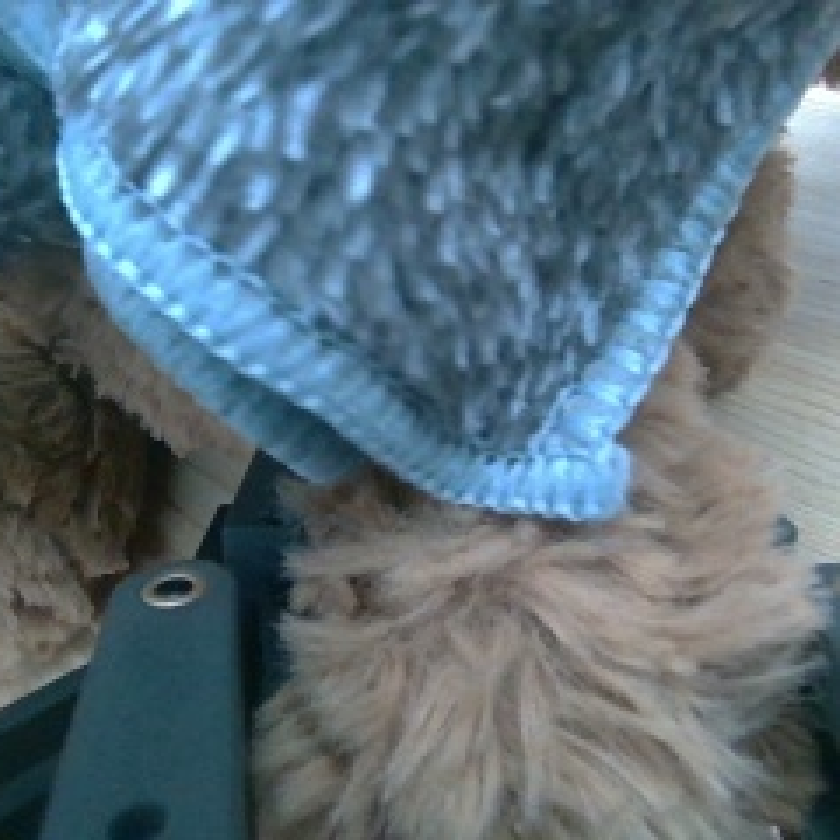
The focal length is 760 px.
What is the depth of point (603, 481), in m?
0.067
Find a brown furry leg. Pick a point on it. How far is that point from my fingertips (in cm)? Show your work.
Where the fingertips would meet: at (468, 464), depth ≈ 11.2 cm
Brown furry leg: at (540, 691), depth ≈ 6.0 cm
Forward = object depth − fingertip depth = 6.0 − 11.2 = -5.2 cm
Right of the fingertips ≈ 0.2 cm
Down from the fingertips ≈ 1.5 cm
Distance = √(forward² + right² + down²) = √((-5.2)² + 0.2² + 1.5²) = 5.4 cm
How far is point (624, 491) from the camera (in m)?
0.069
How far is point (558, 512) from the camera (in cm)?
6.5
